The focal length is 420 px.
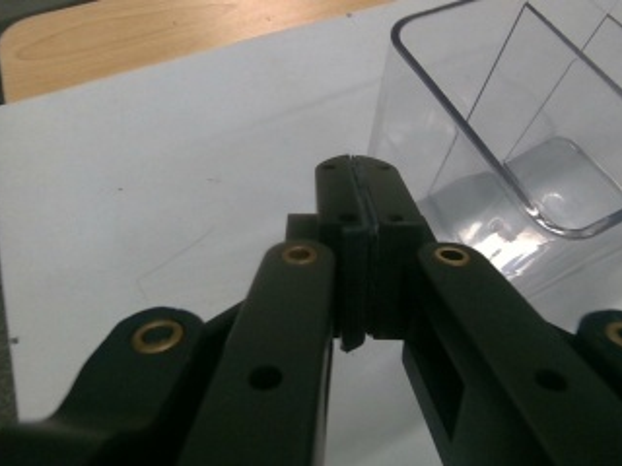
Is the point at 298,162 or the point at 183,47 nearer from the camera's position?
the point at 298,162

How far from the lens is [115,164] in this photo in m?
0.20

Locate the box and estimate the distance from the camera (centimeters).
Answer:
(552, 136), 20.8 centimeters

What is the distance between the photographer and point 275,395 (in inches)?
2.02

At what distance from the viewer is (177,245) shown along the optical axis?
17.6cm

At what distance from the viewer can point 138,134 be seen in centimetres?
20.3

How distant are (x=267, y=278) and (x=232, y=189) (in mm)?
121

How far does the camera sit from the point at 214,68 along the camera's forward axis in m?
0.22

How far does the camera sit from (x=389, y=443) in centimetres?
14.4

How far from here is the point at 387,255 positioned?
0.09 meters

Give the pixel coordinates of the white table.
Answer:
[152,195]

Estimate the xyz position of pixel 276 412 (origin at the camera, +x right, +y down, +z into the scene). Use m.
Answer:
(-0.004, 0.021, 0.049)

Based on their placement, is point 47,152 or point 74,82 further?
point 74,82

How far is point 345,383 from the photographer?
15.2 cm

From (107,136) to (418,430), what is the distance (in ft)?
0.61

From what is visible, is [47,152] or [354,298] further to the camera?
[47,152]

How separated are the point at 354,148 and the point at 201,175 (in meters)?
0.07

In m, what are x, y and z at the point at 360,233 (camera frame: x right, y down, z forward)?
(0.010, 0.000, 0.087)

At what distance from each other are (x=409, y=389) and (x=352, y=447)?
0.03 metres
